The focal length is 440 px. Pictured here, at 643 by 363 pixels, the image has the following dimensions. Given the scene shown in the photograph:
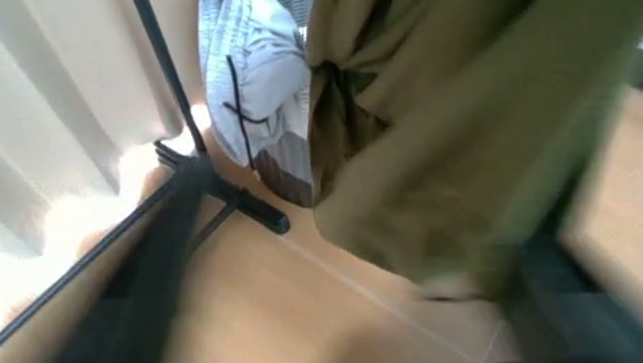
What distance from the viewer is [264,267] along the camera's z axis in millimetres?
845

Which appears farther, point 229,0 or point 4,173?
point 4,173

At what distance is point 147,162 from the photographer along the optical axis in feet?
3.355

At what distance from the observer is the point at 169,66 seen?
2.377ft

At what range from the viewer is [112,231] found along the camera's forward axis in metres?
0.911

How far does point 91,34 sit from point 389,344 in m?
0.768

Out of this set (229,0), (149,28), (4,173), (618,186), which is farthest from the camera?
(618,186)

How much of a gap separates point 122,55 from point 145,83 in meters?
0.084

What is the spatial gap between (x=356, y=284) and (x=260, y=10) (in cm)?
51.1

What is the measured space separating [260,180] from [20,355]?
556mm

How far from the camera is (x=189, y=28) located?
37.10 inches

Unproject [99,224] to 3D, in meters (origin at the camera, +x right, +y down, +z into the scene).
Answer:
(-0.480, 0.092, 0.925)

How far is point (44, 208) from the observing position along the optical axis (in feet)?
2.838

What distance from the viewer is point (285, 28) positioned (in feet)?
1.719

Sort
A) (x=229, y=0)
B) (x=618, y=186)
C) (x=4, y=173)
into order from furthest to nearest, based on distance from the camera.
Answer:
1. (x=618, y=186)
2. (x=4, y=173)
3. (x=229, y=0)

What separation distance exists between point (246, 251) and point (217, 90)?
43.0cm

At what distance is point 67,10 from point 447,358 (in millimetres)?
873

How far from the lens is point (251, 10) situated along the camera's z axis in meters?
0.511

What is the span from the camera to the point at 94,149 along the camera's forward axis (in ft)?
2.874

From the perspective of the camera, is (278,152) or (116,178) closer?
(278,152)

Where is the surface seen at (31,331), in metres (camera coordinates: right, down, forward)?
(-0.539, 0.279, 0.784)

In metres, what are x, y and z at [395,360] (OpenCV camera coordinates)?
(0.121, 0.295, 0.724)

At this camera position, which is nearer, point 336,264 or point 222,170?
point 336,264
